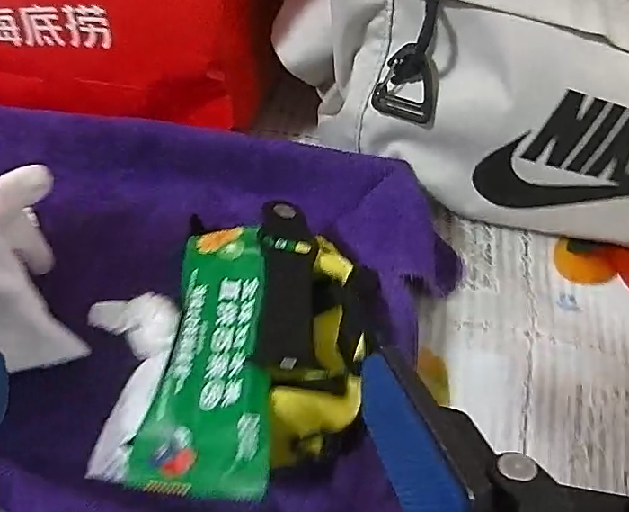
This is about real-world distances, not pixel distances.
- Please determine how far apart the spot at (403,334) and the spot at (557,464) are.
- 0.104m.
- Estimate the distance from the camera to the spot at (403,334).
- 0.231m.
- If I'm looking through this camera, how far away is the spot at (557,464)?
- 0.232m.
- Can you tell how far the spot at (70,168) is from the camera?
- 0.309m.
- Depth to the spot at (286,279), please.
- 0.231m.
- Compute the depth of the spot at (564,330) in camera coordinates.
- 0.278m.
